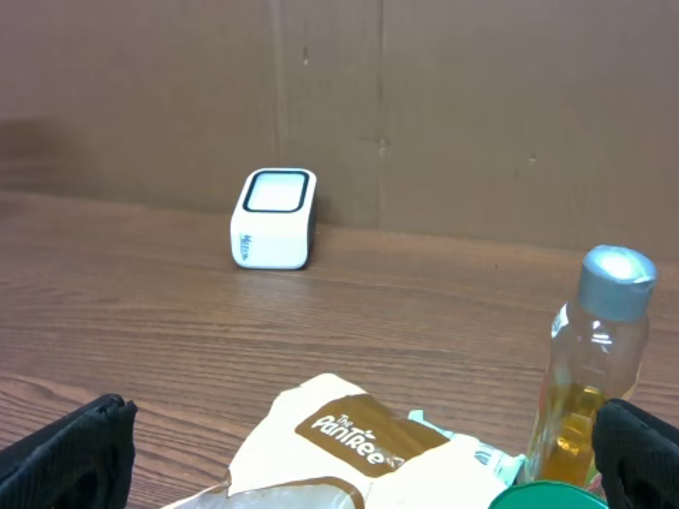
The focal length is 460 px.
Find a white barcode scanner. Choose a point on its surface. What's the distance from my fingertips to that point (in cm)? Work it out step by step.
Where the fingertips would meet: at (373, 420), depth ≈ 9.5 cm
White barcode scanner: at (273, 219), depth ≈ 52.3 cm
Ahead = object depth − fingertip depth = 52.3 − 9.5 = 42.8 cm
Right of the fingertips ≈ -11.5 cm
Down from the fingertips ≈ -7.2 cm
Straight-line distance = √(ahead² + right² + down²) = √(42.8² + (-11.5)² + (-7.2)²) = 44.9 cm
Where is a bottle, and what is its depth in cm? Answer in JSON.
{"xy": [600, 325], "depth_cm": 20.9}
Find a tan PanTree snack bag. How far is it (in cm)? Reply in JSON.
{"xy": [333, 454], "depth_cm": 24.1}
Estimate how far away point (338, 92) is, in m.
0.595
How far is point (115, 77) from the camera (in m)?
0.678
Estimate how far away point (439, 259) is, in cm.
56.9
